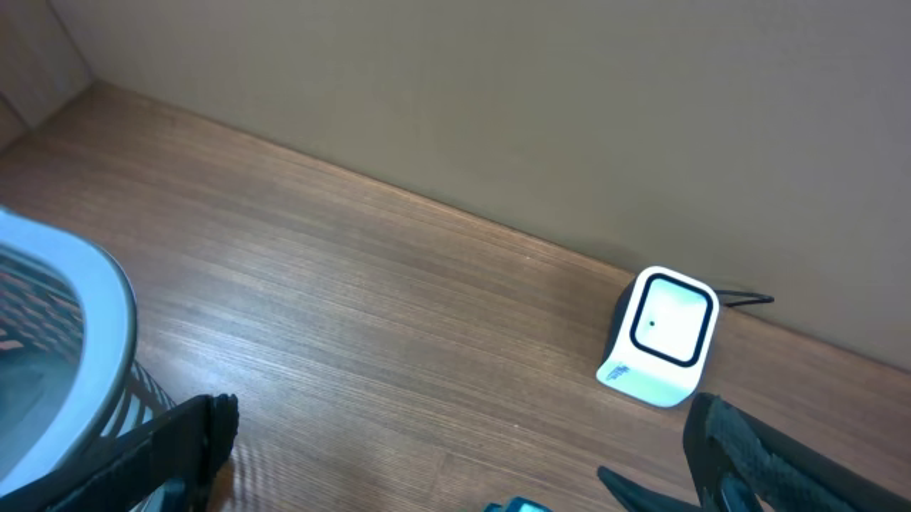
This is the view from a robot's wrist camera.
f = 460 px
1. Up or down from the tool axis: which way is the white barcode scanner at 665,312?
Down
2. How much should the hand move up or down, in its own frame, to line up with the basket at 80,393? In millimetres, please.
55 mm down
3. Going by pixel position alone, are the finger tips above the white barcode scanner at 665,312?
No
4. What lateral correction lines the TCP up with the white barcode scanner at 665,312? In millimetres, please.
215 mm to the right
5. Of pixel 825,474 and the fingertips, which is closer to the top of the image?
The fingertips
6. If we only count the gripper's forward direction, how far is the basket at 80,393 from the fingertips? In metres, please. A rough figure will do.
Around 0.07 m
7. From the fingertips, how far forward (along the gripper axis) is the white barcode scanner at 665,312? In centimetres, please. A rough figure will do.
Around 33 cm
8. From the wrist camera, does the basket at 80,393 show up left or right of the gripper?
Left
